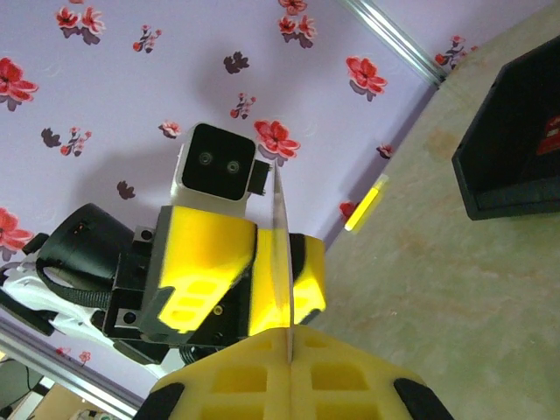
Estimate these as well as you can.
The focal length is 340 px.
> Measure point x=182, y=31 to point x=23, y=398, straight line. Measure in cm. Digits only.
88.4
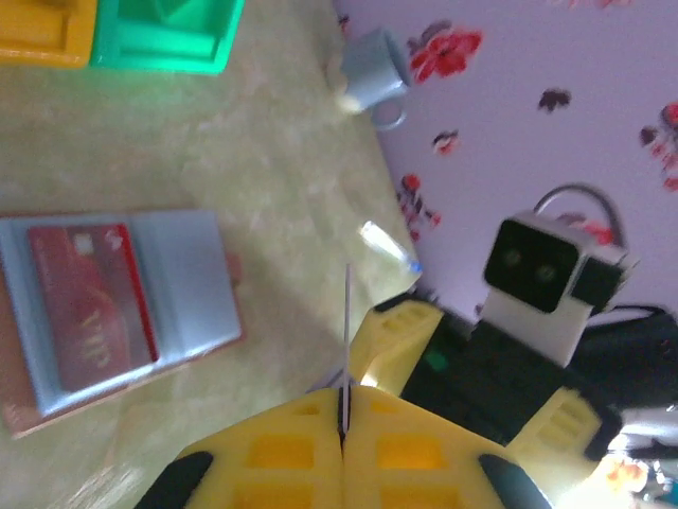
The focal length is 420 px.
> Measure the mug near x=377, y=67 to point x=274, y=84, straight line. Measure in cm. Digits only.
15.0
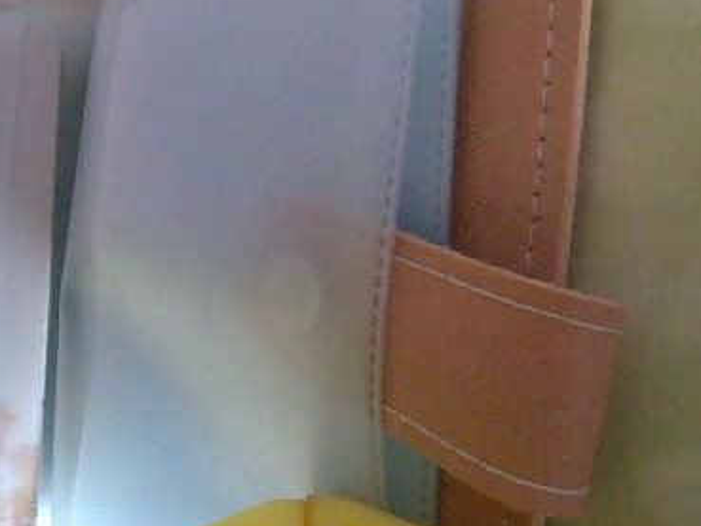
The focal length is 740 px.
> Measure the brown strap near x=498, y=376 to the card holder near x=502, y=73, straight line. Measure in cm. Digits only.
3.3
